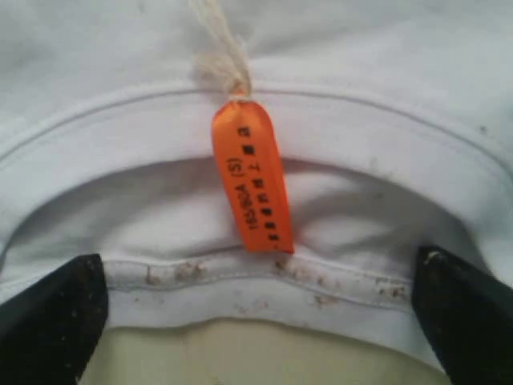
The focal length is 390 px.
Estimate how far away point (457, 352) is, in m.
0.098
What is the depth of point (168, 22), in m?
0.101
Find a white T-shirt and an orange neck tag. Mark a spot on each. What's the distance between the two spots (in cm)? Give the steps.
White T-shirt: pixel (385, 95), depth ≈ 10.0 cm
Orange neck tag: pixel (246, 154), depth ≈ 9.9 cm
Gap across the image ≈ 3.8 cm
Depth gap = 10.0 − 9.9 = 0.1 cm
Total distance = √(gap across the image² + depth gap²) = √(3.8² + 0.1²) = 3.8 cm
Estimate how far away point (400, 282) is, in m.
0.123
